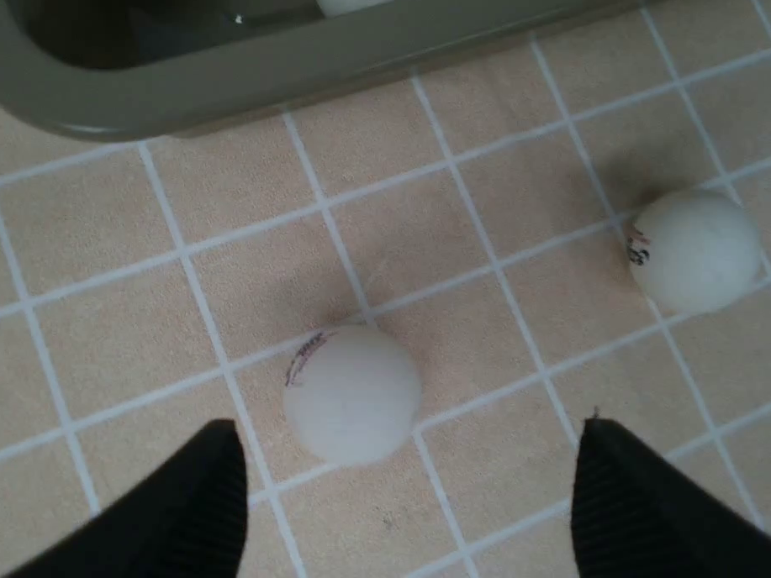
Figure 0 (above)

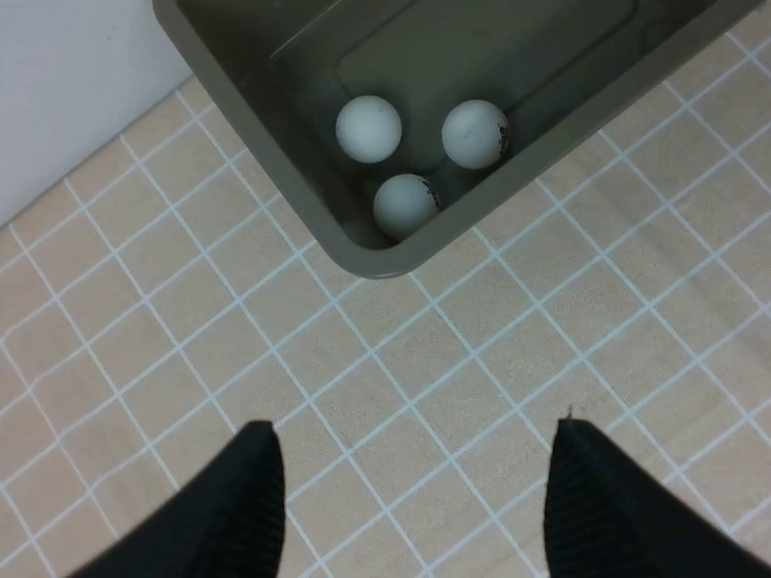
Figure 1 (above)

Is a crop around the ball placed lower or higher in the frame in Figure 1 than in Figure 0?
higher
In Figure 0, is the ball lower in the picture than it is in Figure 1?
yes
